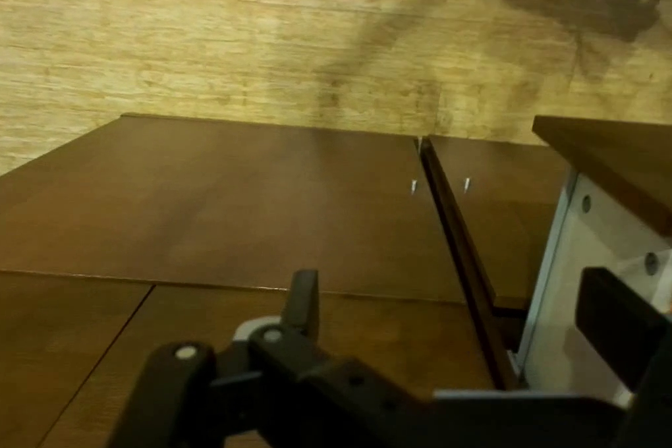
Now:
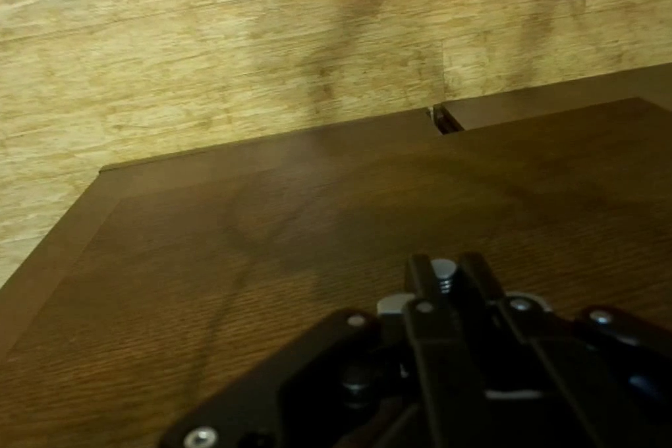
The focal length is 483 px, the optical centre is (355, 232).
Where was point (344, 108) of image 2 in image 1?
[345, 118]
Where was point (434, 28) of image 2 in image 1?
[437, 70]
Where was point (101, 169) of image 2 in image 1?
[122, 114]
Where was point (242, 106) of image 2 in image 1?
[258, 93]
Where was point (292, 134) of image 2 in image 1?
[294, 128]
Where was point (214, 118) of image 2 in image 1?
[232, 97]
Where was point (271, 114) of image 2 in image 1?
[281, 106]
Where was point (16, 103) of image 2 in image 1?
[70, 39]
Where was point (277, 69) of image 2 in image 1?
[296, 70]
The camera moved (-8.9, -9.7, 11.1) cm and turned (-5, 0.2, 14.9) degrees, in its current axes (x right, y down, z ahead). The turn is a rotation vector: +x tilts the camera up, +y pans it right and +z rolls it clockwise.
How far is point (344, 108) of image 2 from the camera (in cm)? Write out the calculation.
Match in image 1: (345, 118)
Lens distortion: small
With the camera's turn undone = (345, 118) rotated by (5, -0.2, -14.9) degrees = (308, 80)
Parallax in x = 308 − 344 = -36 px
Pixels from centre = 308 − 355 = -47 px
Depth = (focal length × move right − pixels from centre × move ahead) / parallax = (483 × (-8.9) − (-47) × 11.1) / (-36) = (-4298.7 − (-521.7)) / (-36) = -3777 / (-36) = 104.9 cm
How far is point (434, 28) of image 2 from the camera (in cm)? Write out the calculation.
Match in image 1: (437, 70)
Lens distortion: small
With the camera's turn undone = (437, 70) rotated by (5, -0.2, -14.9) degrees = (387, 6)
Parallax in x = 387 − 434 = -47 px
Pixels from centre = 387 − 355 = 32 px
Depth = (focal length × move right − pixels from centre × move ahead) / parallax = (483 × (-8.9) − 32 × 11.1) / (-47) = (-4298.7 − 355.2) / (-47) = -4653.9 / (-47) = 99.0 cm
